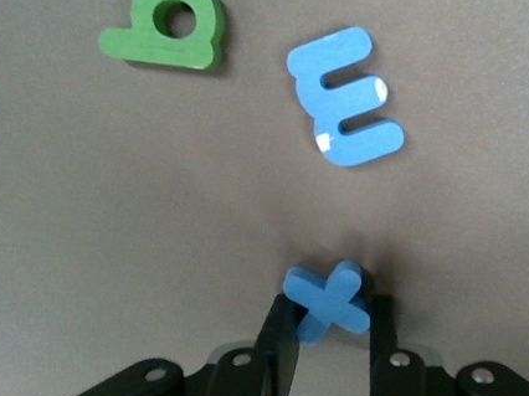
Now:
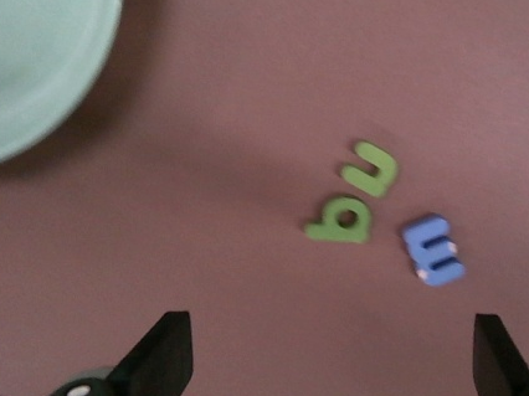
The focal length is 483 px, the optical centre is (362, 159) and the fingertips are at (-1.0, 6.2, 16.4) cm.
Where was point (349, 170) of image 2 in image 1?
out of view
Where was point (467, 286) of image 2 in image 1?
[406, 171]
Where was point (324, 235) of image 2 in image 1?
[134, 49]
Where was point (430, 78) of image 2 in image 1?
out of view
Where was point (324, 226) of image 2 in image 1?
[134, 32]
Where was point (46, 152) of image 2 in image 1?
out of view
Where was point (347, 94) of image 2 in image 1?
out of view
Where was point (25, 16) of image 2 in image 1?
out of view
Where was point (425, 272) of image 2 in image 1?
[329, 138]
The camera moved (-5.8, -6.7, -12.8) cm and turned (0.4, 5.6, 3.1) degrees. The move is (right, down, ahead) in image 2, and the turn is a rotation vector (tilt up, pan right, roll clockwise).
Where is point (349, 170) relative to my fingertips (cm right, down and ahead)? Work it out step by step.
In image 1: out of view, so can't triangulate
Depth ≈ 24.6 cm
Right of the camera = (x - centre x) · depth / focal length = (349 - 362) · 24.6 / 483 = -0.7 cm
Down from the camera = (y - centre y) · depth / focal length = (170 - 159) · 24.6 / 483 = 0.6 cm
From the fingertips = (right, down, depth) - fingertips = (-0.7, 0.6, 24.6) - (-1.0, 6.2, 16.4) = (0.3, -5.6, 8.2) cm
Would closing now pinch that exact spot? no
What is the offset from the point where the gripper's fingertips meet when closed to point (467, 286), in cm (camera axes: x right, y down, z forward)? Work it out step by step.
In image 1: (406, 171)
Lens distortion: small
Corrected for the turn = (406, 171) rotated by (-0.4, -5.6, -3.1) degrees = (359, 173)
Parallax in y = 173 - 286 = -113 px
Pixels from centre = 173 - 159 = 14 px
Depth = (focal length · move down - pixels from centre · move ahead) / parallax = (483 · (-6.7) - 14 · (-12.8)) / (-113) = (-3236.1 - (-179.2)) / (-113) = -3056.9 / (-113) = 27.1 cm
Right of the camera = (x - centre x) · depth / focal length = (467 - 362) · 27.1 / 483 = 5.9 cm
Down from the camera = (y - centre y) · depth / focal length = (286 - 159) · 27.1 / 483 = 7.1 cm
From the fingertips = (right, down, depth) - fingertips = (5.9, 7.1, 27.1) - (-1.0, 6.2, 16.4) = (6.9, 0.9, 10.7) cm
Would closing now pinch that exact spot? no
